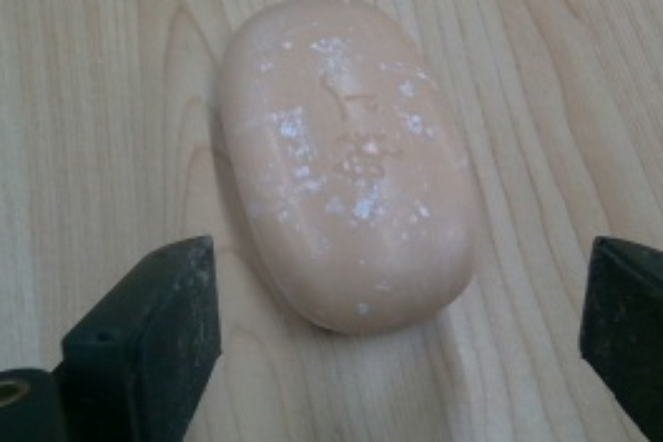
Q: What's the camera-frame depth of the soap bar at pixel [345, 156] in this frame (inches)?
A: About 4.9 in.
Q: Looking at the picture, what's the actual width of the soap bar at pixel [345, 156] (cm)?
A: 5.4 cm
